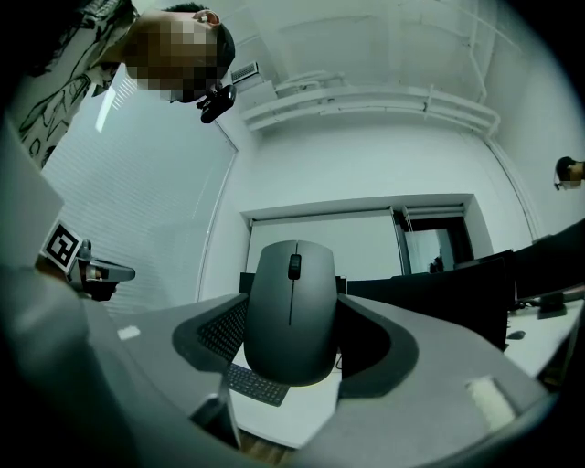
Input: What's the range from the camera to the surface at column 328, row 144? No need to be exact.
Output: 123 cm
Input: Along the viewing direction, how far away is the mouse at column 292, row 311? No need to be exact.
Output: 9 cm
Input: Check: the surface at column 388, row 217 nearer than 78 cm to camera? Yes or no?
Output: No
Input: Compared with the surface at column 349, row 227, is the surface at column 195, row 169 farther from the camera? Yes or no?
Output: No
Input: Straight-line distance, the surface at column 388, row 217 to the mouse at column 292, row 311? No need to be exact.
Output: 117 cm
